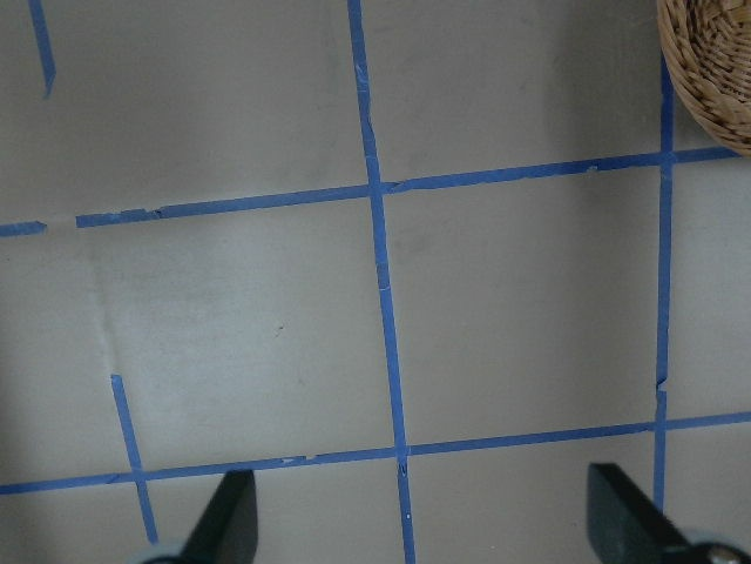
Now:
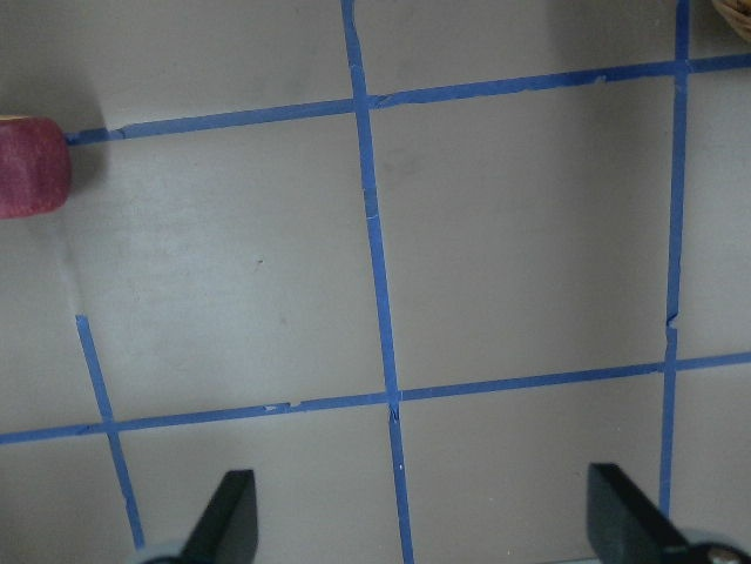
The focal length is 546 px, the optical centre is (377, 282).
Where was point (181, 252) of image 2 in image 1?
[209, 318]
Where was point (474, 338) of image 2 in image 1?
[477, 399]
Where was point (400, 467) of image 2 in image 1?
[408, 516]
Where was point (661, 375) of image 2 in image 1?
[652, 434]
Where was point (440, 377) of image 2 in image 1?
[446, 434]
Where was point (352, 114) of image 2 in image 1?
[367, 198]
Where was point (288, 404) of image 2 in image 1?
[303, 457]
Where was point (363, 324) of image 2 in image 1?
[374, 385]
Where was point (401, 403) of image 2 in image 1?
[409, 457]
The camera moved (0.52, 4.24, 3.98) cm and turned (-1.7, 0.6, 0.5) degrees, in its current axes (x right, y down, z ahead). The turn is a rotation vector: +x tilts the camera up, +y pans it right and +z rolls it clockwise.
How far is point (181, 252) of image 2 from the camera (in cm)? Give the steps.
Match in image 1: (209, 318)
Lens distortion: small
Without the rotation = (209, 318) rotated by (1.7, -0.6, -0.5) degrees = (203, 303)
Disparity in y = 303 - 252 = 51 px
Pixels from centre = 303 - 282 = 21 px
Depth = (focal length · move down - pixels from centre · move ahead) / disparity = (546 · 4.24 - 21 · 3.98) / 51 = (2315.04 - 83.58) / 51 = 2231.46 / 51 = 43.8 cm
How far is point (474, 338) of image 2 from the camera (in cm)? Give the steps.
Match in image 1: (477, 399)
Lens distortion: small
Without the rotation = (477, 399) rotated by (1.7, -0.6, -0.5) degrees = (471, 381)
Disparity in y = 381 - 338 = 43 px
Pixels from centre = 381 - 282 = 99 px
Depth = (focal length · move down - pixels from centre · move ahead) / disparity = (546 · 4.24 - 99 · 3.98) / 43 = (2315.04 - 394.02) / 43 = 1921.02 / 43 = 44.7 cm
